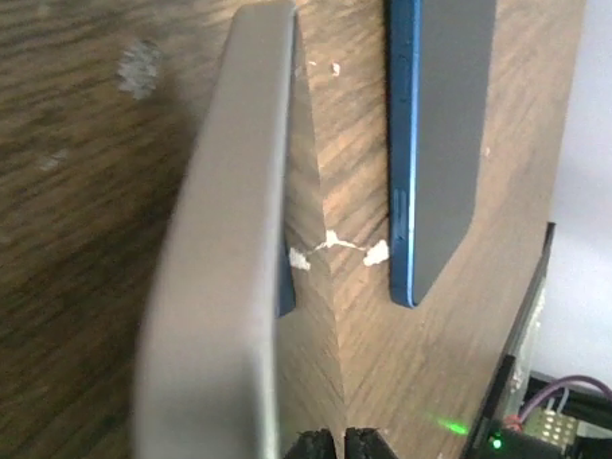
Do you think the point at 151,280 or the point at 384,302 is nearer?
the point at 151,280

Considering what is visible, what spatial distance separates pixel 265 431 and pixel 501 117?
10.32 inches

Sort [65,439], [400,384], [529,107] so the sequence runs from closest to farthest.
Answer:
[65,439]
[400,384]
[529,107]

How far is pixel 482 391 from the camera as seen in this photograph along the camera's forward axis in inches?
17.03

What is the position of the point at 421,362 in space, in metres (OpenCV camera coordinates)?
(0.054, 0.062, 0.242)

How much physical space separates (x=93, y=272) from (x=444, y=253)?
15.5 centimetres

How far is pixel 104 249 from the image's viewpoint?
0.08 meters

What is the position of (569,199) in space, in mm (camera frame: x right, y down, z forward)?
(309, -34, 615)

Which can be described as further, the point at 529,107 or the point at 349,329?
the point at 529,107

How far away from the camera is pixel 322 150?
12.4 cm

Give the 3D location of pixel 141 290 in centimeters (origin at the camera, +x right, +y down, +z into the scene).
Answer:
(-2.6, 1.0, 8.4)

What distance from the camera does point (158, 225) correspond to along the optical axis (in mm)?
84

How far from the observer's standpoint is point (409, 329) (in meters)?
0.21

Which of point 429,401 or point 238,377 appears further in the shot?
point 429,401

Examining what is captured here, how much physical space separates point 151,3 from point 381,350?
14.5 cm

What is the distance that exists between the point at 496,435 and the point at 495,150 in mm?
274

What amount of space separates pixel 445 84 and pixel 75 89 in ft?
0.40

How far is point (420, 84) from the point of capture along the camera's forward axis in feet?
0.47

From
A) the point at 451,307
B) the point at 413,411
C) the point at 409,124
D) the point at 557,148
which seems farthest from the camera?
the point at 557,148

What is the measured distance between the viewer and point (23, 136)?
63mm

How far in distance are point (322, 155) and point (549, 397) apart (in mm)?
769

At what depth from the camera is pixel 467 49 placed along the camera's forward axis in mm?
172

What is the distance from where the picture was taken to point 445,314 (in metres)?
0.26
